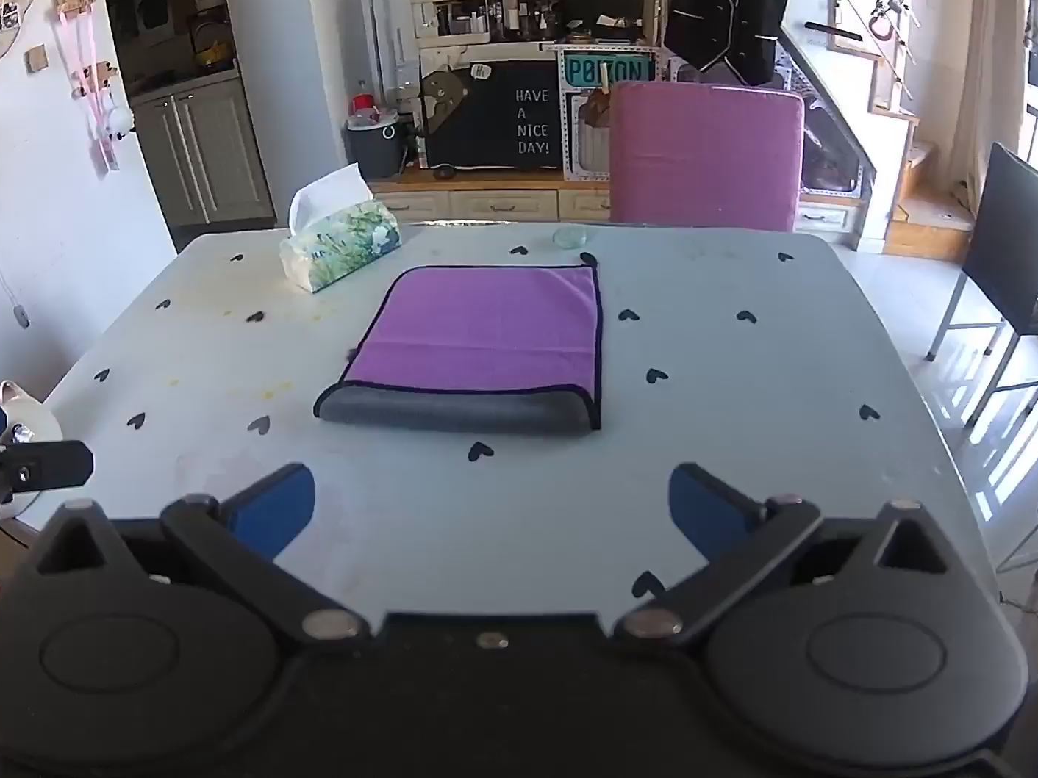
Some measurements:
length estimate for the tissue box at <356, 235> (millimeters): 192
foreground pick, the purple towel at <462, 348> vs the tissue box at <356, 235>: purple towel
